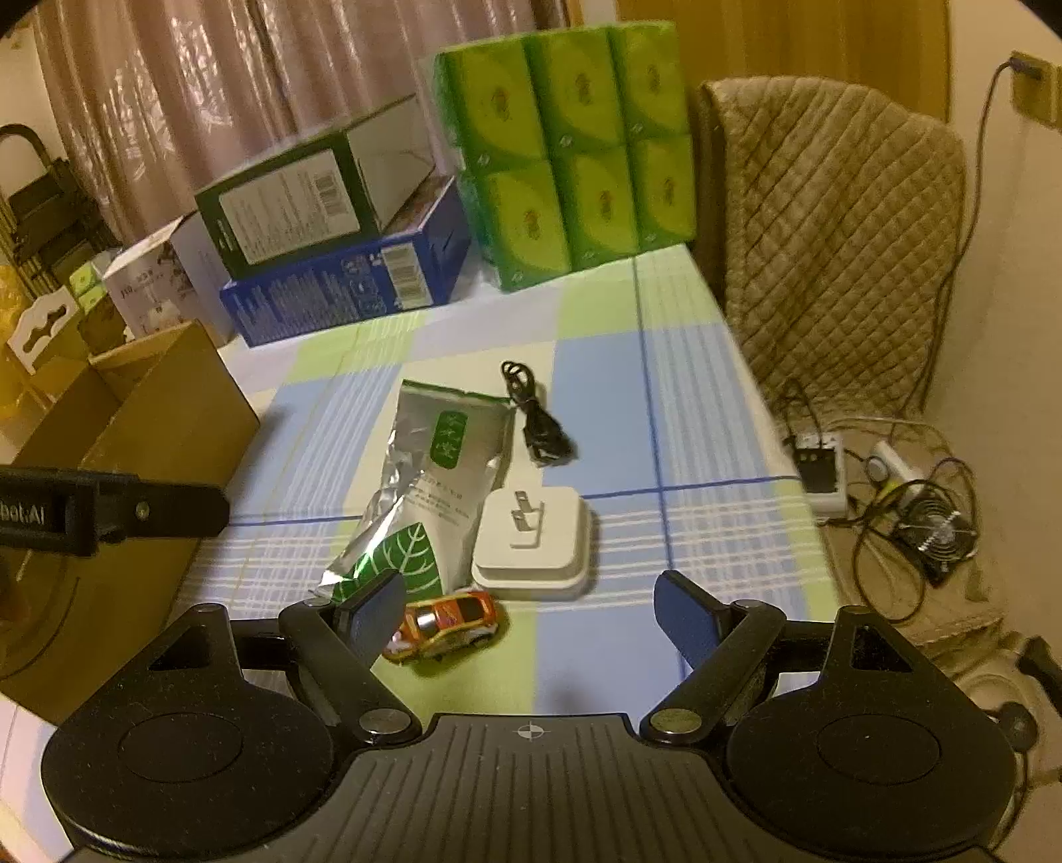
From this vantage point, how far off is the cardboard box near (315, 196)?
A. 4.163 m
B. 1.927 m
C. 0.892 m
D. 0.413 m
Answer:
D
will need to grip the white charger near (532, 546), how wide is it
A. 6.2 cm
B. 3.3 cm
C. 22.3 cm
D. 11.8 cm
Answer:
A
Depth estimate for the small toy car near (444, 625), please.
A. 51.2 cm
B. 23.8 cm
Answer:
B
